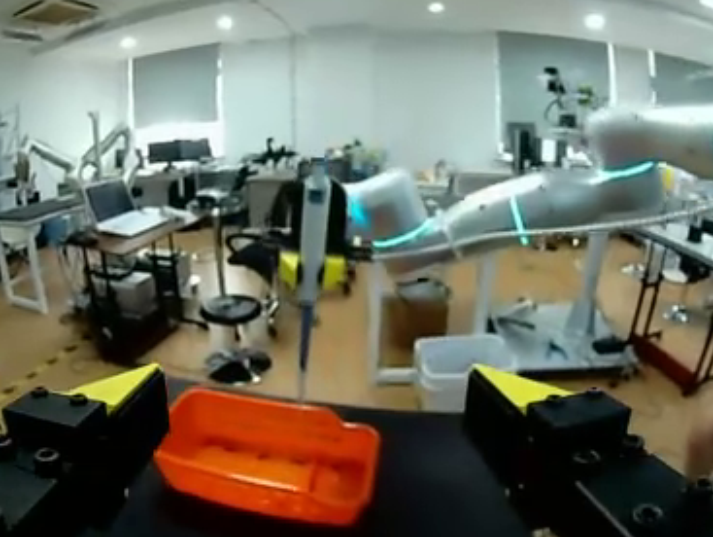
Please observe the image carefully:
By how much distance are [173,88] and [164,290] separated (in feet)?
12.709

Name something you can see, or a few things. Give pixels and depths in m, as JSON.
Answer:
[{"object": "bin", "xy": [269, 456], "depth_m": 0.577}, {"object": "pipette", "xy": [311, 261], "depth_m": 0.403}]

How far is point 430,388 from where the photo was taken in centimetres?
161.4

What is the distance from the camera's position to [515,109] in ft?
15.195

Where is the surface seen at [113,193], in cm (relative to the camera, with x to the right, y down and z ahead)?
(-138.1, -40.2, 203.6)

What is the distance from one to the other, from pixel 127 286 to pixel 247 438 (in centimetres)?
215.5

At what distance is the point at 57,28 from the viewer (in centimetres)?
305.5

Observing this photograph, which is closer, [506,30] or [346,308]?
[346,308]

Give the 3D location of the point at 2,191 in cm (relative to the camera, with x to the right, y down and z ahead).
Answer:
(-395.1, -74.3, 331.6)

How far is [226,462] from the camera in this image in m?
0.554

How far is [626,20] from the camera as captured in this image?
118.93 inches

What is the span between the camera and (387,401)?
1.912 m

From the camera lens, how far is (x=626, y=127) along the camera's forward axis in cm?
44.7

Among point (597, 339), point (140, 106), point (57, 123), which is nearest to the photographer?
point (597, 339)

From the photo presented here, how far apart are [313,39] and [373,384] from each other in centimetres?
422.9

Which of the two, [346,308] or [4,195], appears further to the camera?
[4,195]

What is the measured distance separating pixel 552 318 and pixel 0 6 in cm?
499.0

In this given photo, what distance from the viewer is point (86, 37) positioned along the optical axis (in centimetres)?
329.0
